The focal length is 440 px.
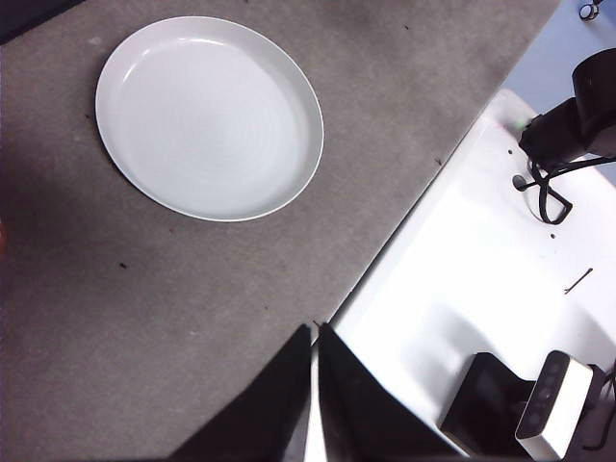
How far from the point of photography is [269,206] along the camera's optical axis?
0.370 m

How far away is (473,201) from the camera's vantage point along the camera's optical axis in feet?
1.528

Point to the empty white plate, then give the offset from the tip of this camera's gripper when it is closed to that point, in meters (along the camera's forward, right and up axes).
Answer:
(210, 115), offset (0.256, -0.092, 0.130)

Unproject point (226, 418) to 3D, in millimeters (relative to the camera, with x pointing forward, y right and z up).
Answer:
(77, -16, -33)

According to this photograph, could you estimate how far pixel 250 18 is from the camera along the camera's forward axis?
16.74 inches

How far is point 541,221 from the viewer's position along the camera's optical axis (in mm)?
493

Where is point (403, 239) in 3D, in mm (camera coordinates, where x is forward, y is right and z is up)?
(423, 86, -7)

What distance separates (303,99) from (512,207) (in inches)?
10.17

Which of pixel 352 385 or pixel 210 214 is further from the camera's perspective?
pixel 210 214

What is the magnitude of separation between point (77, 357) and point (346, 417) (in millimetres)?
286

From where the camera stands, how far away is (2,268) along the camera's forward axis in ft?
0.980

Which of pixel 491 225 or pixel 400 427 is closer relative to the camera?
pixel 400 427

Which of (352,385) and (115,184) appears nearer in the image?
(352,385)

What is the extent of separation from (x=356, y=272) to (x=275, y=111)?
6.55 inches

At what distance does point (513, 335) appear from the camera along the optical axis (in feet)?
1.438

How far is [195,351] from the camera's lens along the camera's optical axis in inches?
12.97

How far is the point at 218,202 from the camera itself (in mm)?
361

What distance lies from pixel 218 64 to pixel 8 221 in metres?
0.210
